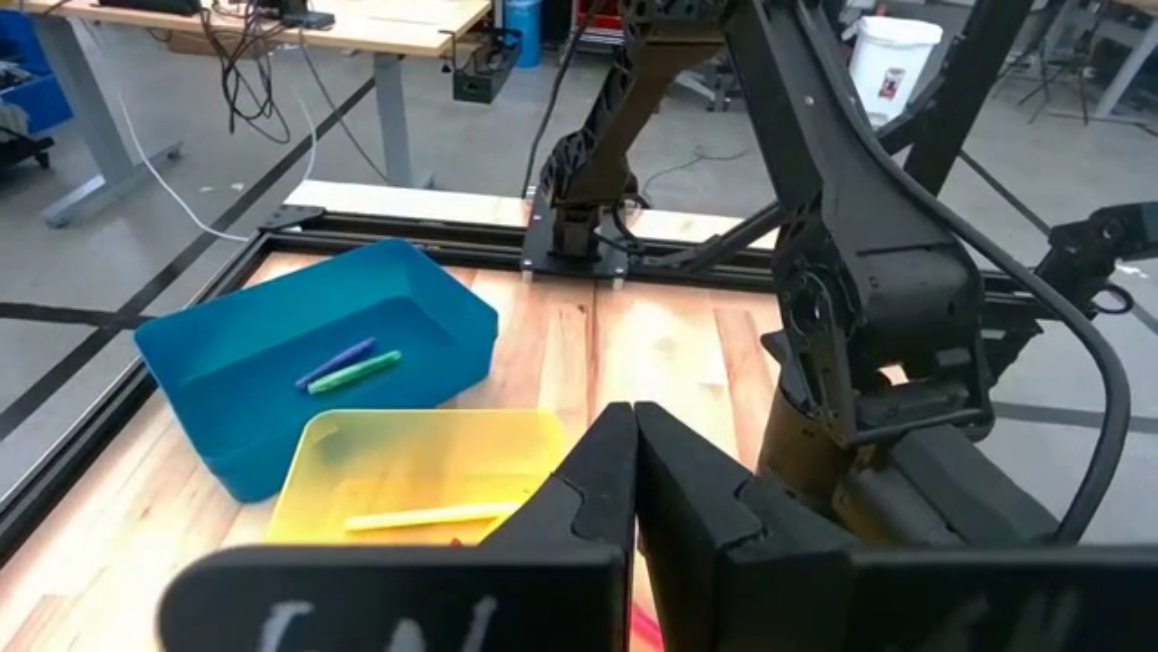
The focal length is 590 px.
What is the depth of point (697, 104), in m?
3.953
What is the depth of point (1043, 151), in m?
3.690
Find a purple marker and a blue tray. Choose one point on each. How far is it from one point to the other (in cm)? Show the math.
Purple marker: at (351, 355), depth ≈ 56.1 cm
Blue tray: at (230, 350), depth ≈ 54.9 cm
Difference in the image plane ≈ 11.1 cm
Depth difference = 56.1 - 54.9 = 1.2 cm
Straight-line distance = sqrt(difference in the image plane^2 + depth difference^2) = sqrt(11.1^2 + 1.2^2) = 11.2 cm
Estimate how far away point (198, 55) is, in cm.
381.6
